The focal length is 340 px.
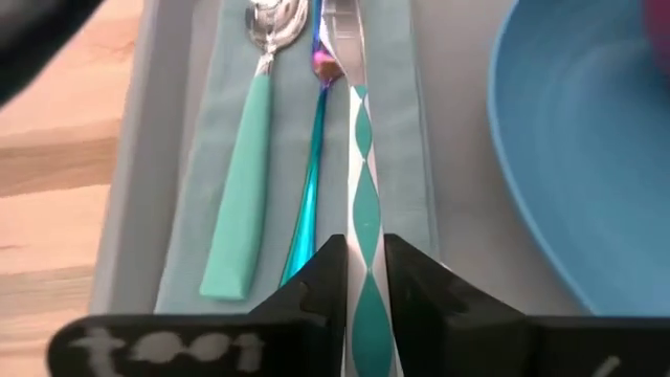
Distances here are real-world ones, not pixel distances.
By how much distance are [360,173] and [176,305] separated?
0.103 m

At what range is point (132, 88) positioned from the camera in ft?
0.621

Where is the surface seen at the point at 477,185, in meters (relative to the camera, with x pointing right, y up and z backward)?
(0.066, 0.003, -0.158)

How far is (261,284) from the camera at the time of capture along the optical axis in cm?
14.7

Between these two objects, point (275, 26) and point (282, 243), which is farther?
point (275, 26)

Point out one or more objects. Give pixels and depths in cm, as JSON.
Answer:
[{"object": "iridescent fork", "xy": [309, 199], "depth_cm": 15.8}, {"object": "knife", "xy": [361, 179], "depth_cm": 10.4}, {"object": "mint-handled spoon", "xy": [246, 189], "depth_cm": 15.9}, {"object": "teal napkin", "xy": [402, 157], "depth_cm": 16.5}]

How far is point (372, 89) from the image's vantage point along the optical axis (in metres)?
0.184

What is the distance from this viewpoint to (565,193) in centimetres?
14.4

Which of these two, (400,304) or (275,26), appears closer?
(400,304)

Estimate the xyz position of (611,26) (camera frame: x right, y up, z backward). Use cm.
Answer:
(14.1, 8.4, -17.2)

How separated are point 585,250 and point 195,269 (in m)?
0.165

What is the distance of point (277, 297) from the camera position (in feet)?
0.217

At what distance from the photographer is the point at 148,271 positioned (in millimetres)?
154

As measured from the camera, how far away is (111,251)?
149 mm

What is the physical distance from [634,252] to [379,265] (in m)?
0.115

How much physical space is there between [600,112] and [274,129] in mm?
159

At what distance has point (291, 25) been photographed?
20.2 centimetres
